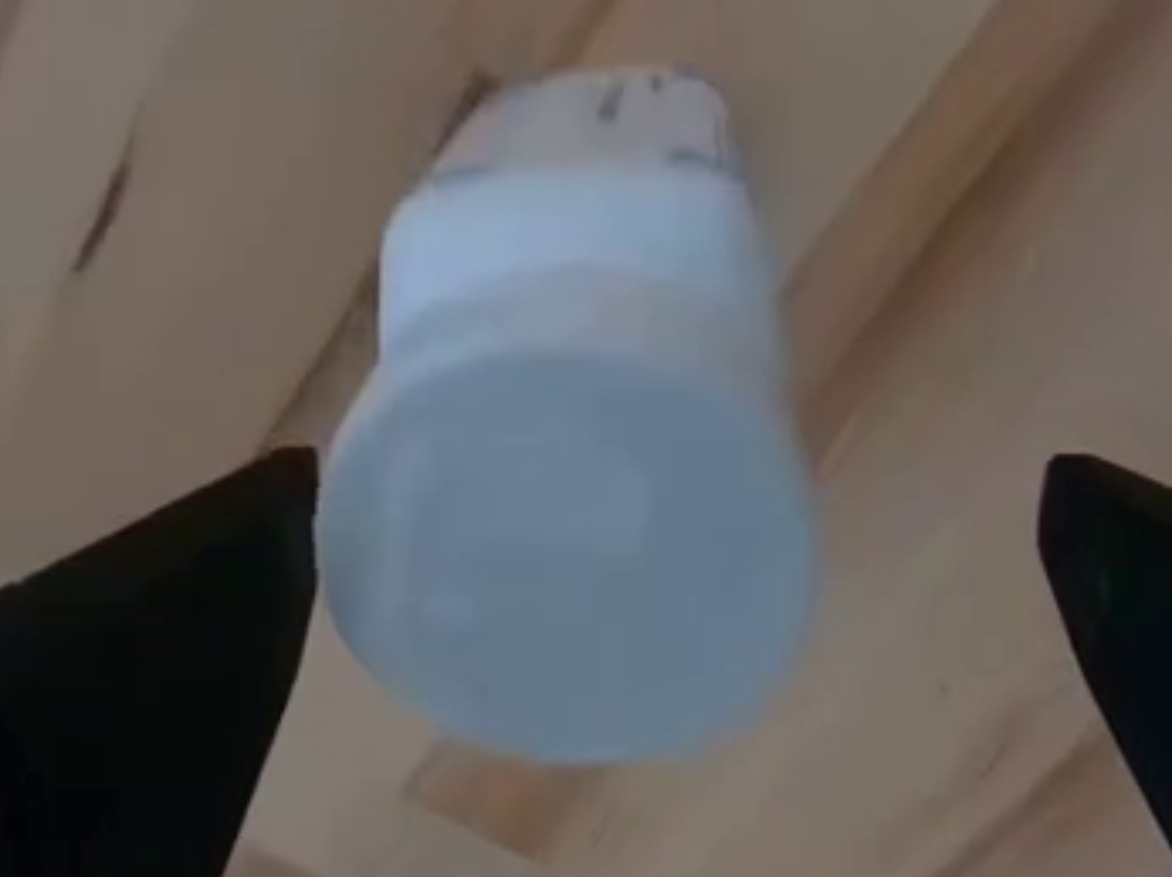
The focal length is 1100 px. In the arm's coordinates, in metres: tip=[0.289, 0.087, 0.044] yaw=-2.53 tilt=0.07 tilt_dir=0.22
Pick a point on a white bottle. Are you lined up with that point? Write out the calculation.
White bottle: at (570, 496)
Going straight down, the gripper lands at: (705, 512)
Offset right in the picture ≈ -0.012 m
Offset up in the picture ≈ 0.013 m
Picture right, in the arm's axes = (cos(yaw), sin(yaw)) = (cos(-2.53), sin(-2.53)) = (-0.819, -0.574)
Picture up, in the arm's axes = (-sin(yaw), cos(yaw)) = (0.574, -0.819)
Move = offset right × picture right + offset up × picture up = -0.012 × (-0.819, -0.574) + 0.013 × (0.574, -0.819) = (0.017, -0.004) m
Goal = tip + move = (0.289, 0.087) + (0.017, -0.004) = (0.306, 0.083) m
Length of the move = √(0.017² + (-0.004)²) = 0.017 m
Lined up (within 0.02 m)? 0.017 < 0.02, so yes
